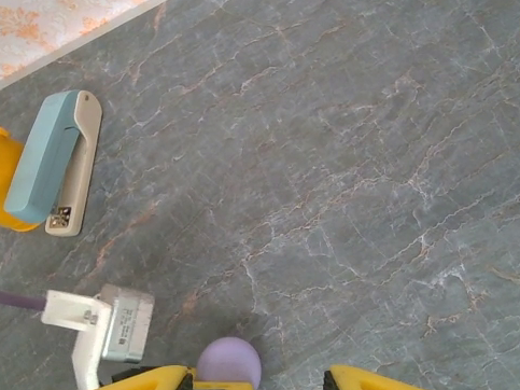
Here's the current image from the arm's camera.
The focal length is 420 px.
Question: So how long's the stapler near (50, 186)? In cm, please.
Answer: 14.4 cm or so.

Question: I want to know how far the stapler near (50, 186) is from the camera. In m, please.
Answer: I'd say 0.401 m.

